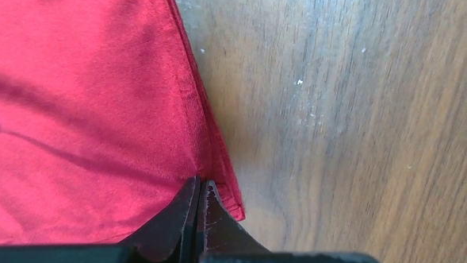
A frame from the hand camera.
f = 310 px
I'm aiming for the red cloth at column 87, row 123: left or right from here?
Left.

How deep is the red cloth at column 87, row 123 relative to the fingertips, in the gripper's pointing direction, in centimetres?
2.5 cm.

